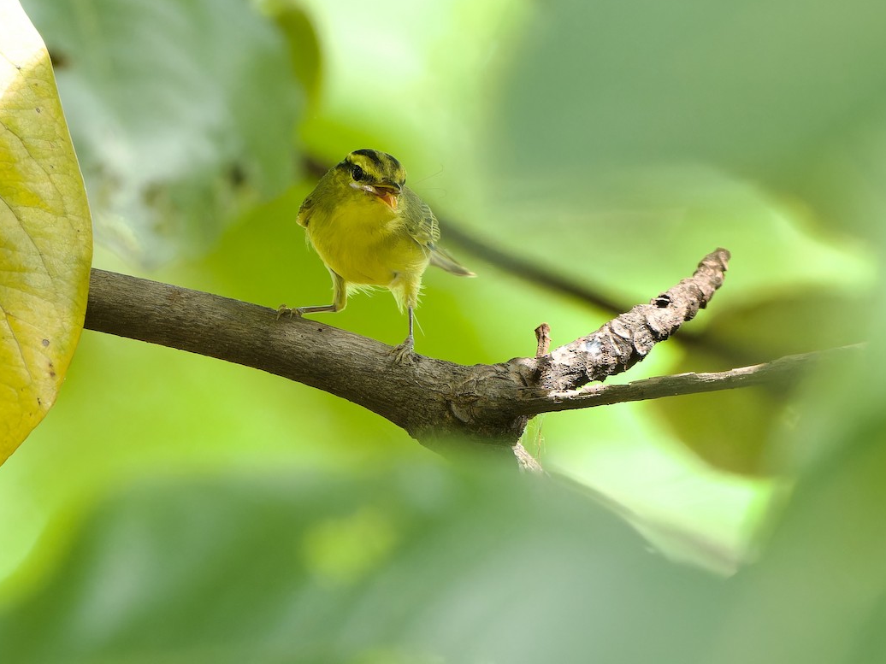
The span of the tree branch at 372,367 from edge to edge is 0.022 meters.
The camera sees the tree branch at 372,367 at a depth of 0.374 meters.
